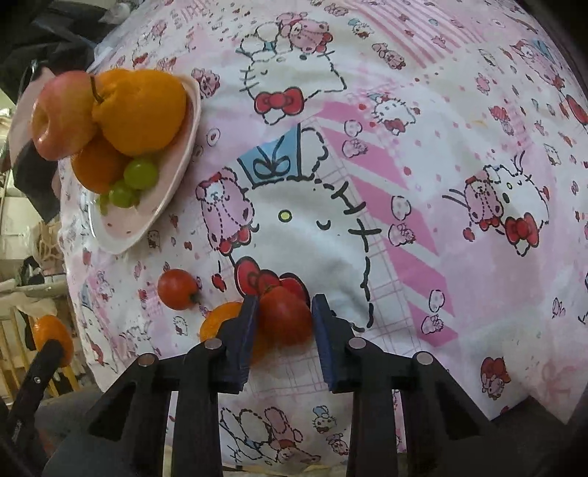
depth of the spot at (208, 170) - 16.3 cm.
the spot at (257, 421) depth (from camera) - 13.2 cm.
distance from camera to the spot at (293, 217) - 13.7 cm.
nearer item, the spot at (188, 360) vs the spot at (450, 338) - The spot at (188, 360).
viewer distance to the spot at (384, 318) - 11.3 cm.
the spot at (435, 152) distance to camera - 10.0 cm.
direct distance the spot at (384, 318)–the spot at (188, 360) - 10.1 cm.
